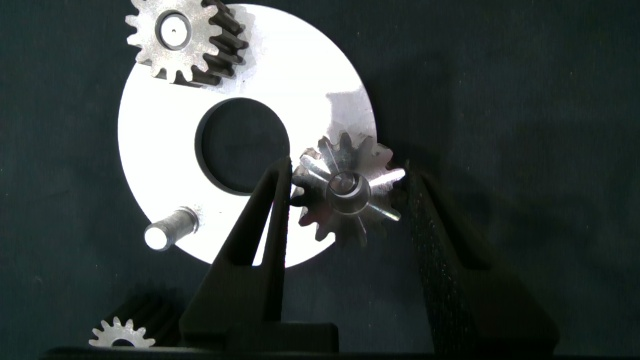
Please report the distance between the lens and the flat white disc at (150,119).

roughly 0.161 m

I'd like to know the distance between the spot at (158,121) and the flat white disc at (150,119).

roughly 0.004 m

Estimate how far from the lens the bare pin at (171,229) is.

roughly 0.154 m

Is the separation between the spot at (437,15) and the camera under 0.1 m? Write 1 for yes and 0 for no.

0

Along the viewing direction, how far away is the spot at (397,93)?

roughly 0.157 m

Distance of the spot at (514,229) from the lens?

roughly 0.166 m

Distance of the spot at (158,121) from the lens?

roughly 0.161 m

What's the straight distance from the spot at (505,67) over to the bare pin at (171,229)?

roughly 0.175 m

